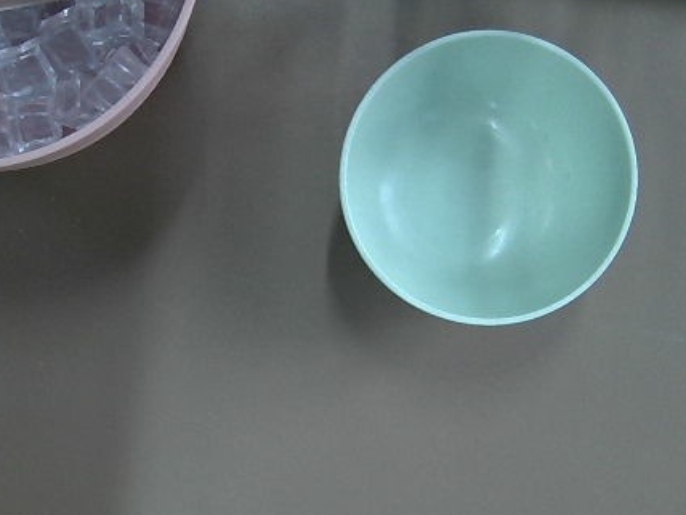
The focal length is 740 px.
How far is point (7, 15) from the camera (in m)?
0.334
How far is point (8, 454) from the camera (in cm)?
39.7
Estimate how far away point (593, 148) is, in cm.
35.8
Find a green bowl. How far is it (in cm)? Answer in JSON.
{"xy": [488, 159], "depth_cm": 39.1}
